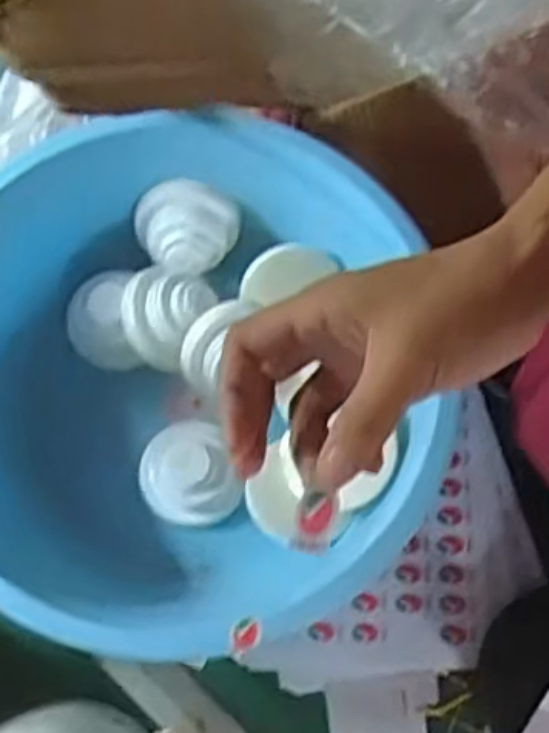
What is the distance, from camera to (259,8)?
810 millimetres

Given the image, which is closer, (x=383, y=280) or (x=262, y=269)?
(x=383, y=280)

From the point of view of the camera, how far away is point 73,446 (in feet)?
2.247

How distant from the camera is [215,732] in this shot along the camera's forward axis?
0.655 m

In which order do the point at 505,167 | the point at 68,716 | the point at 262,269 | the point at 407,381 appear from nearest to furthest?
the point at 407,381 → the point at 68,716 → the point at 262,269 → the point at 505,167

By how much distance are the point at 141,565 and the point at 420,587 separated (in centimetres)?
21.2

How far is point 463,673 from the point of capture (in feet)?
2.182

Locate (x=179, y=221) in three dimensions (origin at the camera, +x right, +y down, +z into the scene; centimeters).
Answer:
(-7.2, -11.0, 68.9)

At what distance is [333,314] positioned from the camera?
361 millimetres

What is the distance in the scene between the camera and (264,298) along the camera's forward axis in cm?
68.3

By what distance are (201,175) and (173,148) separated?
33 mm

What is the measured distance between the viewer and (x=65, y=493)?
656mm

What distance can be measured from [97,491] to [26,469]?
62mm

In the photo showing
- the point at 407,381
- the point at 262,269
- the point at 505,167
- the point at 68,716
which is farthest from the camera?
the point at 505,167

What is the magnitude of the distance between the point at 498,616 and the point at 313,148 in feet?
1.227

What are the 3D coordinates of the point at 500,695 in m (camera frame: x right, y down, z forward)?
(0.168, 0.244, 0.662)

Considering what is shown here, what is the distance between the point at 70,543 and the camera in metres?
0.628

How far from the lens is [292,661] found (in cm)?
66.8

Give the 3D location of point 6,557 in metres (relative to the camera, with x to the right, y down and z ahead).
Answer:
(-0.170, 0.122, 0.575)

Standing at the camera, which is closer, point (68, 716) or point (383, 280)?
point (383, 280)

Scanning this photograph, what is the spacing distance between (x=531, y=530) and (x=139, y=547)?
0.304 metres

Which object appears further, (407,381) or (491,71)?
(491,71)

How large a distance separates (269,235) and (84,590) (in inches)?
12.32
